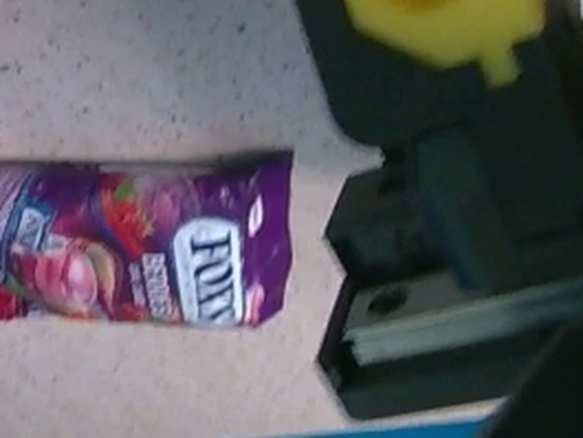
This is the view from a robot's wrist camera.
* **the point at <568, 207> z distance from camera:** 10.2 cm.
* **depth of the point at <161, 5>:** 33.0 cm.
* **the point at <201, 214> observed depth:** 39.8 cm.
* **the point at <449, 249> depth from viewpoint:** 11.1 cm.
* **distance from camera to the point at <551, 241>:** 10.7 cm.
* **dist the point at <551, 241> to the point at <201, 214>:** 30.0 cm.
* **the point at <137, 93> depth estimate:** 37.0 cm.
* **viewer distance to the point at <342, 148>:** 40.1 cm.
